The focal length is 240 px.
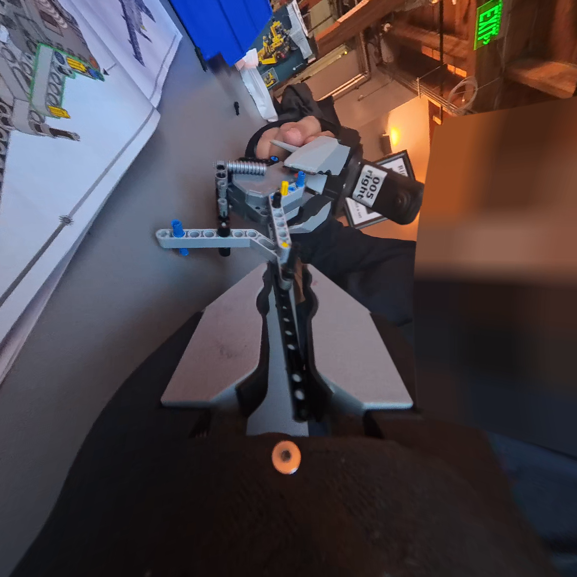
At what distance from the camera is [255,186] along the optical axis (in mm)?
155

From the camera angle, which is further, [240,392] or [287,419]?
[287,419]

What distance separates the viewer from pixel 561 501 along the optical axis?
21.1cm

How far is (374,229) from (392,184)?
185.22 inches

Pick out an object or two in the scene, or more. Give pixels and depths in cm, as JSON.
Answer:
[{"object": "lit green sign", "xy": [488, 26], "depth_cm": 268.4}]

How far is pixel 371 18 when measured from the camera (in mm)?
2679

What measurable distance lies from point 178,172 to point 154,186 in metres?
0.04

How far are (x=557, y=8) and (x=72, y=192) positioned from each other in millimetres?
4597

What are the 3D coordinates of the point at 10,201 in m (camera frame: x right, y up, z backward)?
(-0.089, 0.028, -0.078)

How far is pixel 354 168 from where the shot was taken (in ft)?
0.87

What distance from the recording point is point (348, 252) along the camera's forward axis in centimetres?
47.4

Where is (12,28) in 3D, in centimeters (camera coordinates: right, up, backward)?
(-10.0, 9.4, -8.7)

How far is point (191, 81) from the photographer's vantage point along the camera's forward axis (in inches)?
10.26

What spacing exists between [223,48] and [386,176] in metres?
0.27

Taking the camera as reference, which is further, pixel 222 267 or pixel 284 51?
pixel 284 51

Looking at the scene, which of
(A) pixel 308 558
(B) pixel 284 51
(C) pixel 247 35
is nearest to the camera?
(A) pixel 308 558

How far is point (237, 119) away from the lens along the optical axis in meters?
0.38

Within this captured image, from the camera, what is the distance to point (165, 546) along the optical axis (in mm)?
39
